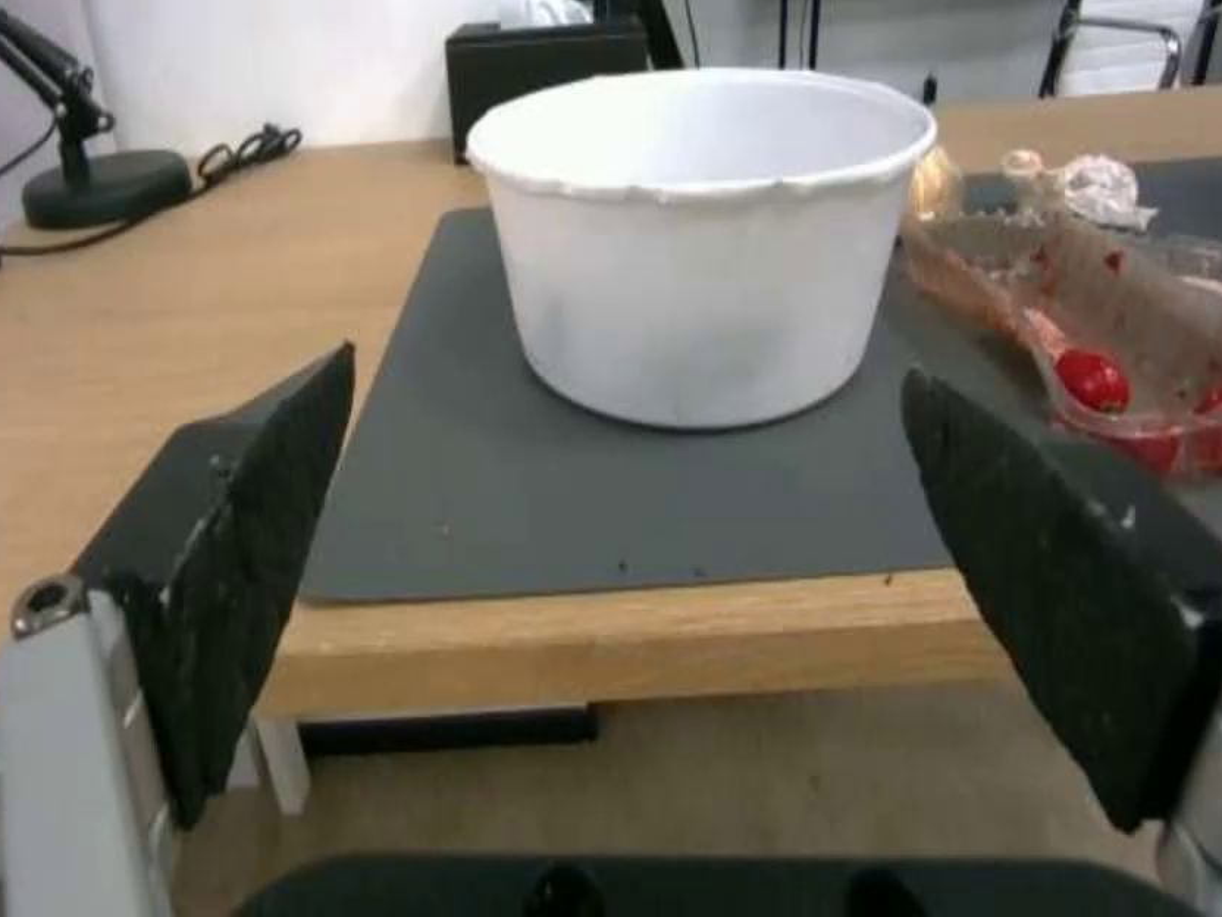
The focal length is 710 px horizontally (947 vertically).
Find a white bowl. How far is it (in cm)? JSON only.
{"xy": [701, 221], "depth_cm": 28.3}
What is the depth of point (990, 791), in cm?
108.2
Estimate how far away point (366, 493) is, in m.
0.309
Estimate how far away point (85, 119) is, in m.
0.670
